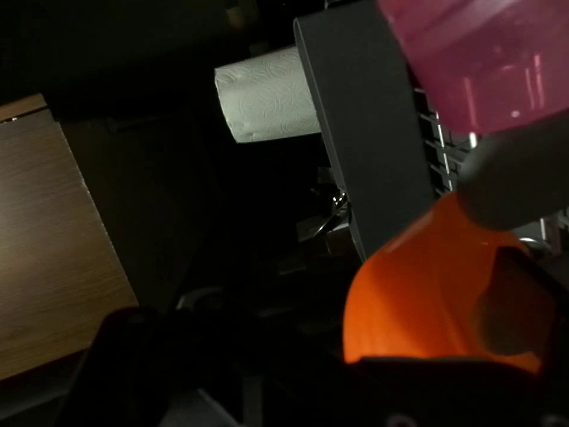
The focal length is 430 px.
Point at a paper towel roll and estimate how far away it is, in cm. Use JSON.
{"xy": [261, 85], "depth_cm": 67.0}
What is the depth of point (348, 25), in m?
0.456
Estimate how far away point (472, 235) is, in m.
0.166
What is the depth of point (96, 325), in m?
0.702
